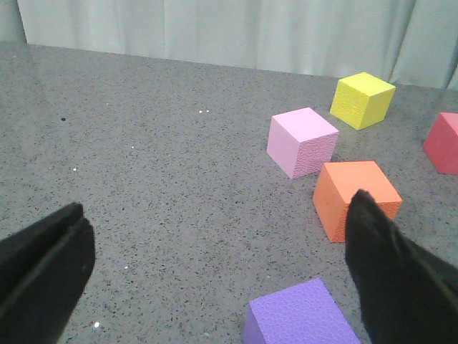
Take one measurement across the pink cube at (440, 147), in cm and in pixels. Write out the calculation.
Actual size: about 8.2 cm
Edges: (440, 112), (440, 173)
Apparent size = 173 - 112 = 61 px
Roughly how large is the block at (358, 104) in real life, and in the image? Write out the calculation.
Actual size: about 8.5 cm
Edges: (351, 126), (370, 75)
Apparent size = sqrt((370 - 351)^2 + (126 - 75)^2) = 54 px
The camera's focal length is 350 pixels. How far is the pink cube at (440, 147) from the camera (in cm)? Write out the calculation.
Depth = focal length * actual size / apparent size = 350 * 8.2 / 61 = 47.0 cm
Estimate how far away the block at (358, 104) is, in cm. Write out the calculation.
Depth = focal length * actual size / apparent size = 350 * 8.5 / 54 = 55.1 cm
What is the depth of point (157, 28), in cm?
68.1
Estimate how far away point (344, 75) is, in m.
0.694
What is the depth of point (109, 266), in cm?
33.5
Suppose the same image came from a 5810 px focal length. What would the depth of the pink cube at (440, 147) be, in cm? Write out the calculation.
Depth = focal length * actual size / apparent size = 5810 * 8.2 / 61 = 781.0 cm
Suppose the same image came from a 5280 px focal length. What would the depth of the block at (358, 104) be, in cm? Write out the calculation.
Depth = focal length * actual size / apparent size = 5280 * 8.5 / 54 = 831.1 cm
